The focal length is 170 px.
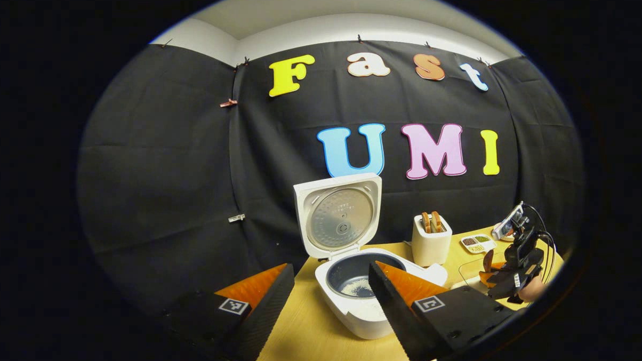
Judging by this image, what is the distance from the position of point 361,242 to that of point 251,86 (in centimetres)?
112.5

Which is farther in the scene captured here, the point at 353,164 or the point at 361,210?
the point at 353,164

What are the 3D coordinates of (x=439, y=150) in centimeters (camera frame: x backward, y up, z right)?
(-69.2, 17.7, 58.9)

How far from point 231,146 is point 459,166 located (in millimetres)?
1238

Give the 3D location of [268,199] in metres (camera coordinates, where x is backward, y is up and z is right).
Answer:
(-0.905, -0.115, -0.290)

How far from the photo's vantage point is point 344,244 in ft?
1.533

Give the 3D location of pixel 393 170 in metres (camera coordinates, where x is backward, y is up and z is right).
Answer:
(-0.765, 0.057, 0.345)

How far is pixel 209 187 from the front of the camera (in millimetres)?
712

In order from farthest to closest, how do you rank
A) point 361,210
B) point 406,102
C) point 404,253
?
point 406,102, point 404,253, point 361,210

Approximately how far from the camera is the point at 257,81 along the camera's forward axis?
857 millimetres

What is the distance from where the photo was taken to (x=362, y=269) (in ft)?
1.506

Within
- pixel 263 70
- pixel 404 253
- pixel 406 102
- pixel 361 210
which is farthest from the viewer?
pixel 263 70

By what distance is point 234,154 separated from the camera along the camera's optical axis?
0.873m

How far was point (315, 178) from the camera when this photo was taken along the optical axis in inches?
33.47

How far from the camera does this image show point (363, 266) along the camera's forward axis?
45.9cm

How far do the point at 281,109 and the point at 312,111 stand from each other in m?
0.181

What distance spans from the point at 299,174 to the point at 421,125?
0.688 m

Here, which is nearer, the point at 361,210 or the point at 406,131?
the point at 361,210

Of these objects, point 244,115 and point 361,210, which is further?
point 244,115

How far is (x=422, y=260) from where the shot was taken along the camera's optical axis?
477mm

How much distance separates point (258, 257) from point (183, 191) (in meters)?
0.615

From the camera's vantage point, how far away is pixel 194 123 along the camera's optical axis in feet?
2.070

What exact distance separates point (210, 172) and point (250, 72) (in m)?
0.793
